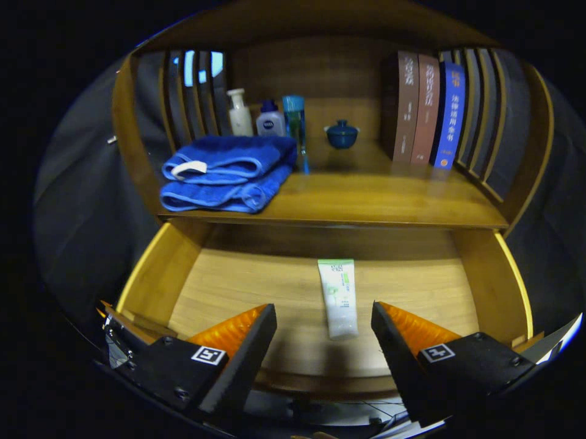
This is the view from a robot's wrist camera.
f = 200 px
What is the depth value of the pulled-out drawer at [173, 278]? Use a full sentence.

As far as I can tell, the pulled-out drawer at [173, 278] is 27.4 centimetres from the camera.

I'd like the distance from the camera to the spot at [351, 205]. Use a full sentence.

The distance between the camera and the spot at [351, 205] comes out to 23.0 centimetres.

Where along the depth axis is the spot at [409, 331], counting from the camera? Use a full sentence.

Along the camera's viewing axis, the spot at [409, 331] is 8.3 centimetres out.

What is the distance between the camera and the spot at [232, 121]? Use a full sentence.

In this image, the depth of the spot at [232, 121] is roughly 35.9 centimetres.

